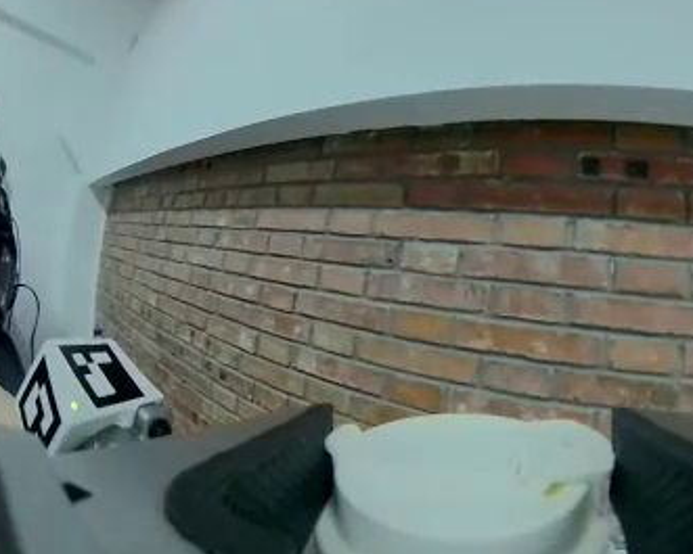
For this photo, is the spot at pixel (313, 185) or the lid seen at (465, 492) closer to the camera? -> lid seen at (465, 492)
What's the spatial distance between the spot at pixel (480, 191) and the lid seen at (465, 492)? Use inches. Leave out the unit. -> 19.2
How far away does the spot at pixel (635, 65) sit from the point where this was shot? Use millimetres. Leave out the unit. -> 218
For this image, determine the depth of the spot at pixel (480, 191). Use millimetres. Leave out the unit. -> 472
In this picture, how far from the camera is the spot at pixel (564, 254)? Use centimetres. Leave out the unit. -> 38.4
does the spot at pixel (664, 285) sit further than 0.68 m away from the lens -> No.
